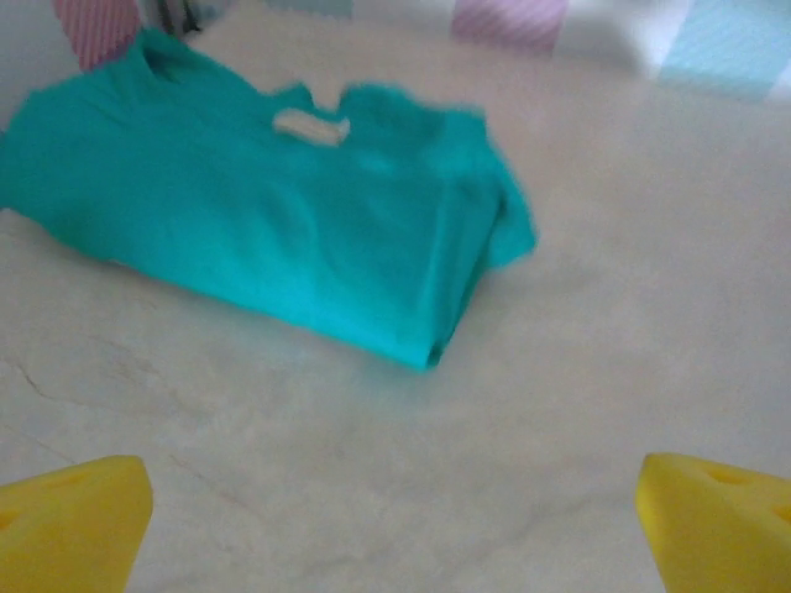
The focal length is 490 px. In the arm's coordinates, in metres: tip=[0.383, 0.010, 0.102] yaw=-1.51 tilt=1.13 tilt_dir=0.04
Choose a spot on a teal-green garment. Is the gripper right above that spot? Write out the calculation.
Teal-green garment: at (272, 235)
Where the gripper would land: (378, 571)
Gap right in the image ≈ -0.046 m
Gap up in the image ≈ 0.115 m
Image right, in the arm's axes = (cos(yaw), sin(yaw)) = (cos(-1.51), sin(-1.51)) = (0.061, -0.998)
Image up, in the arm's axes = (-sin(yaw), cos(yaw)) = (0.998, 0.061)
Move = gap right · image right + gap up · image up = -0.046 · (0.061, -0.998) + 0.115 · (0.998, 0.061) = (0.112, 0.053) m
Target = tip + move = (0.383, 0.010) + (0.112, 0.053) = (0.495, 0.063) m
Length of the move = √(0.112² + 0.053²) = 0.124 m
Lined up (within 0.02 m)? 0.124 ≥ 0.02, so no
